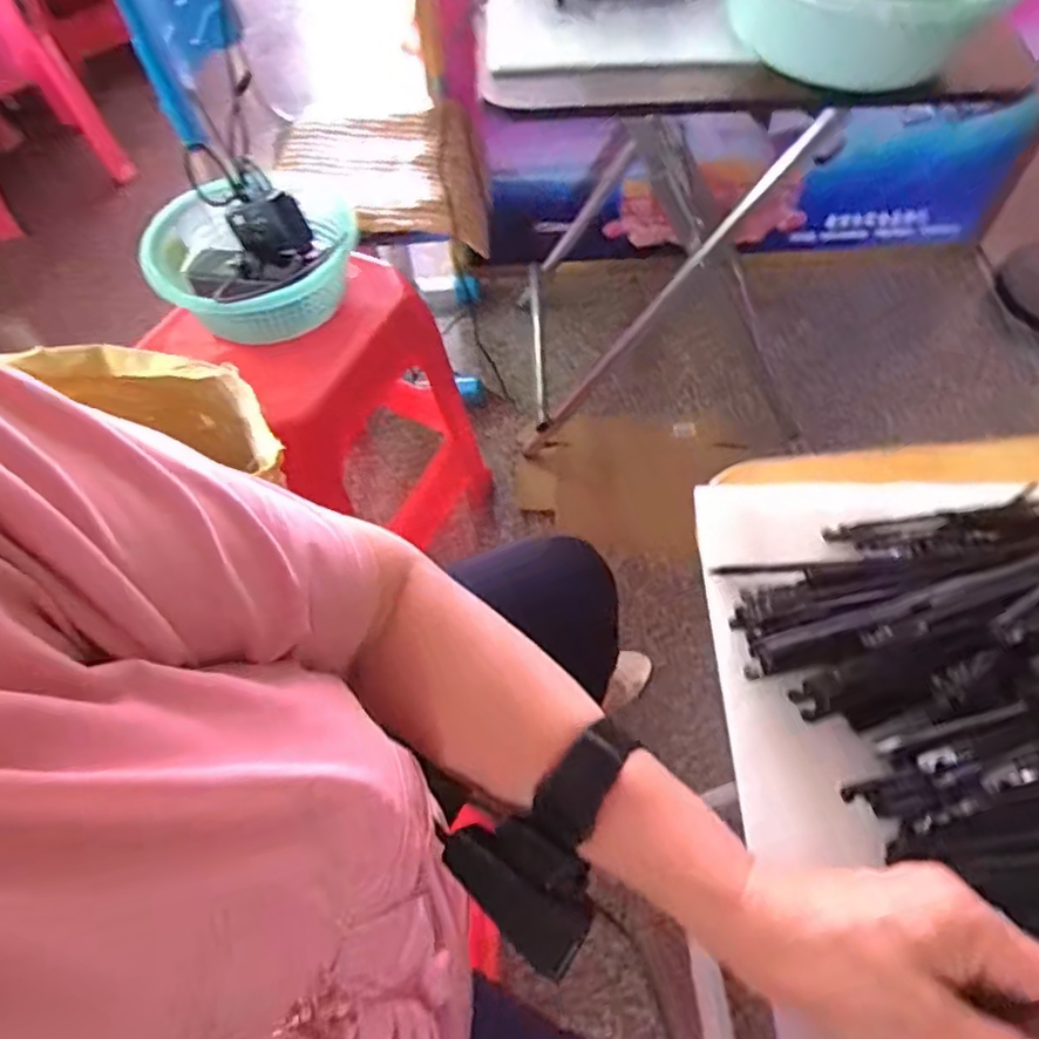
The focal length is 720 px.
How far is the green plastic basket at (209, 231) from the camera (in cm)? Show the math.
Edges: (138, 246), (358, 244)
Physical size ≈ 25.9 cm
Apparent size = √((358 − 138)² + (246 − 244)²) = 220 px
Distance from the camera = focal length × physical size / apparent size = 720 × 25.9 / 220 = 84.8 cm
